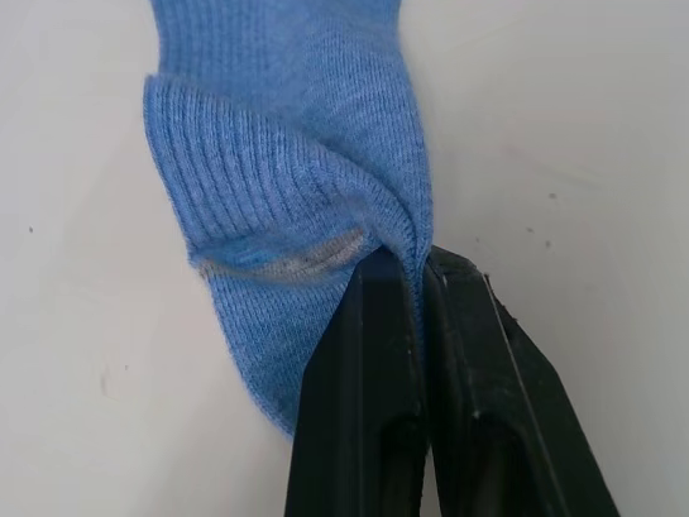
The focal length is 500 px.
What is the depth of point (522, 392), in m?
0.06
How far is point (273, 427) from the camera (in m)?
0.10
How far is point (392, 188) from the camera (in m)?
0.10
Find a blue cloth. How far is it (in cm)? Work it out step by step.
Location: (282, 115)
Opposite edges: (161, 175), (426, 160)
Size in the image = √((426 − 161)² + (175 − 160)²) = 265 px
Actual size ≈ 5.7 cm
Depth = focal length × actual size / size in the image = 500 × 5.7 / 265 = 10.8 cm
